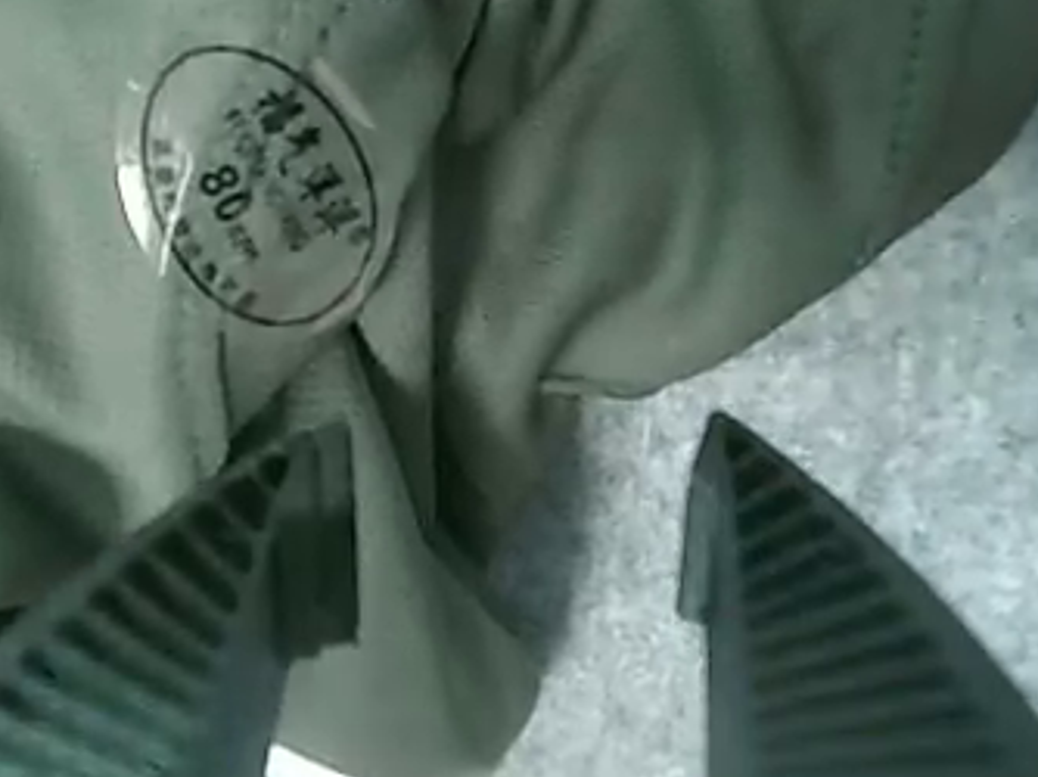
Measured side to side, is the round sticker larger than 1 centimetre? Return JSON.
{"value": true}

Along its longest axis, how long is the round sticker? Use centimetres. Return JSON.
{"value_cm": 3.1}

